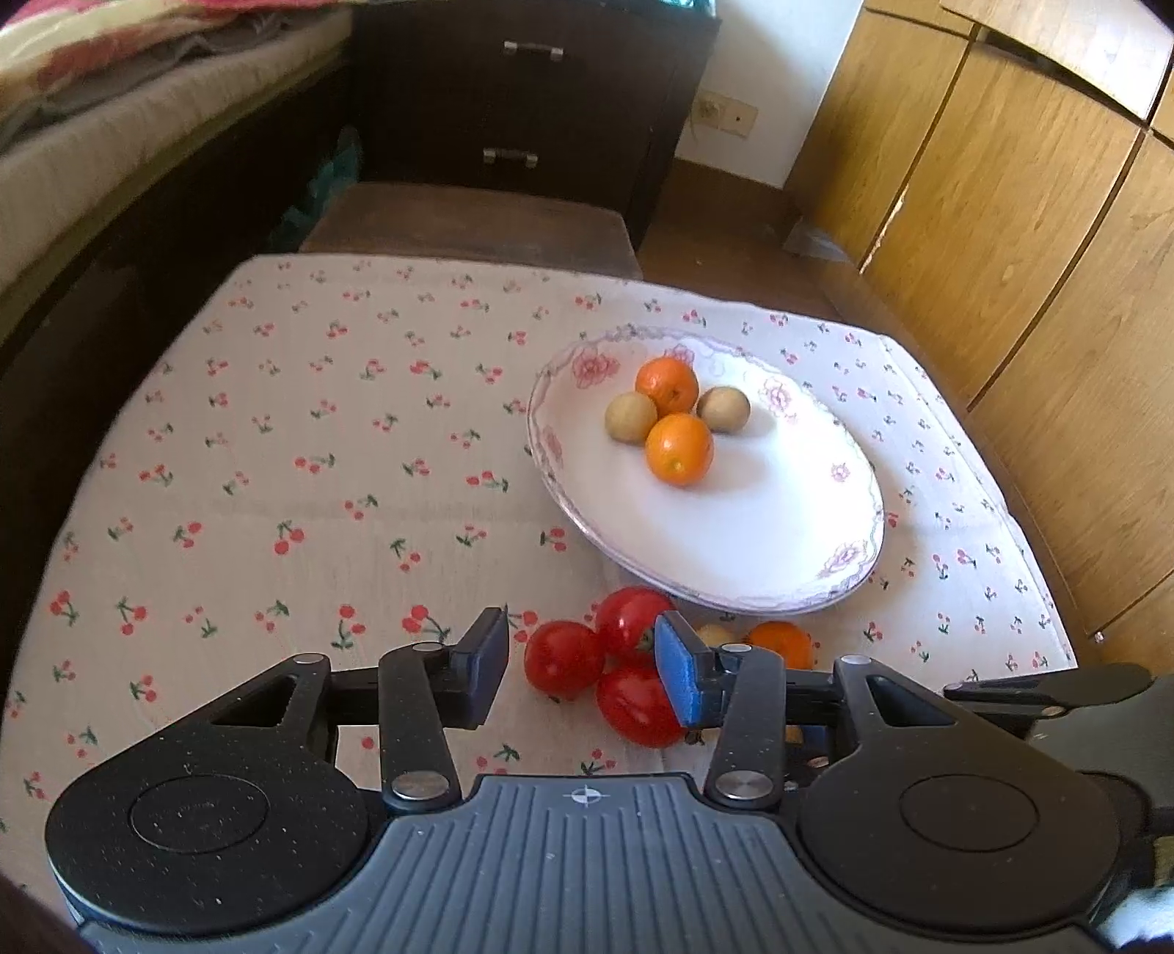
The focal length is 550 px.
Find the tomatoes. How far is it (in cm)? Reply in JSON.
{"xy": [563, 657], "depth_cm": 18.2}
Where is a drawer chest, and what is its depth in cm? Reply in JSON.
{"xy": [529, 111], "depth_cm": 72.9}
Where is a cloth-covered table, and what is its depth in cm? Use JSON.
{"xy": [294, 478], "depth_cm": 22.2}
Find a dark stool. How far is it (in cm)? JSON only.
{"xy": [470, 221], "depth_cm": 42.3}
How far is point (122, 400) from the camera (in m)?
0.239
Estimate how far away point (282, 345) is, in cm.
27.6
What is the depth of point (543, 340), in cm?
33.8
